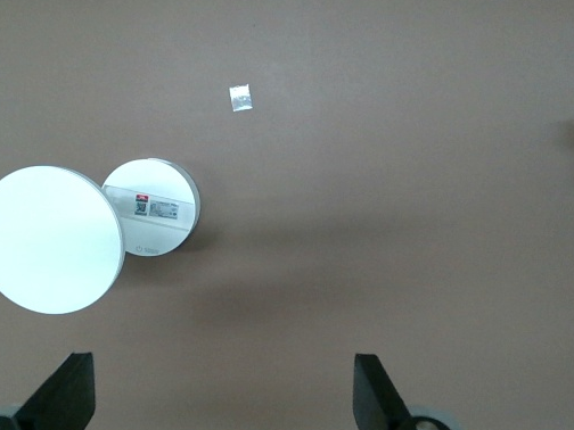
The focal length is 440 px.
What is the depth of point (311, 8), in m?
0.523
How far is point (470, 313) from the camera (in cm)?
56.4
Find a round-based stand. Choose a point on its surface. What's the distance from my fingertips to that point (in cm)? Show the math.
Where the fingertips would meet: pixel (225, 363), depth ≈ 16.4 cm
Round-based stand: pixel (152, 192), depth ≈ 52.3 cm
Ahead = object depth - fingertip depth = 52.3 - 16.4 = 35.9 cm
Right of the fingertips ≈ -10.9 cm
Down from the fingertips ≈ -6.7 cm
Straight-line distance = sqrt(ahead^2 + right^2 + down^2) = sqrt(35.9^2 + (-10.9)^2 + (-6.7)^2) = 38.1 cm
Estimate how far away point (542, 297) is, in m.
0.560
